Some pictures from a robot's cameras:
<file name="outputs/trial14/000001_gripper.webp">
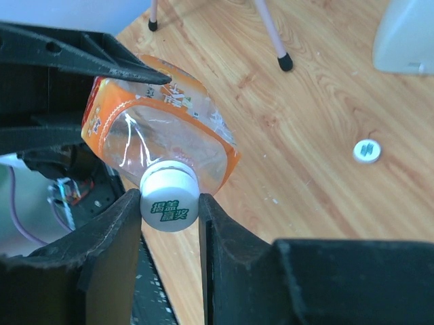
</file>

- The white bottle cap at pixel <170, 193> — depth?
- around 0.133m
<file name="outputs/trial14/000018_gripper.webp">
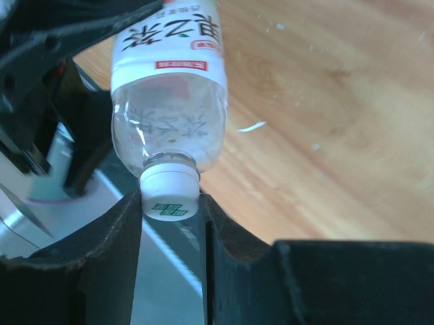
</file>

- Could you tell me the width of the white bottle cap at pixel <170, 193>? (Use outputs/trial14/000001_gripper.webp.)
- around 0.027m
